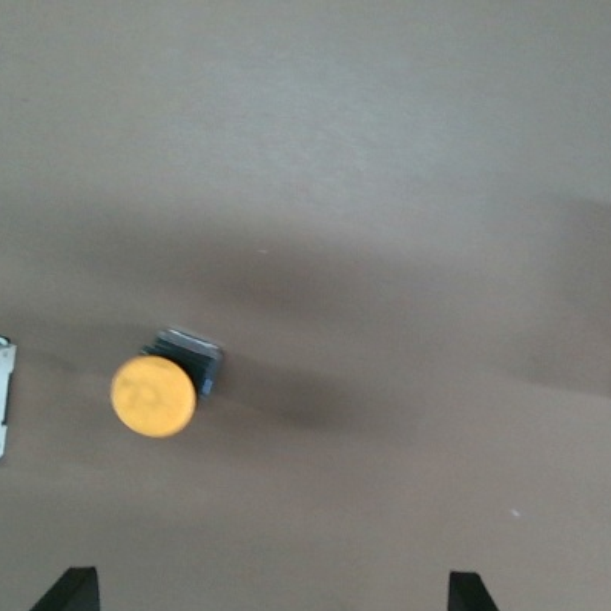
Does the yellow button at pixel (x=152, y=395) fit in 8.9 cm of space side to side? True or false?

true

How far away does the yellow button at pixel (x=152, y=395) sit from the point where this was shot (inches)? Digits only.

10.9

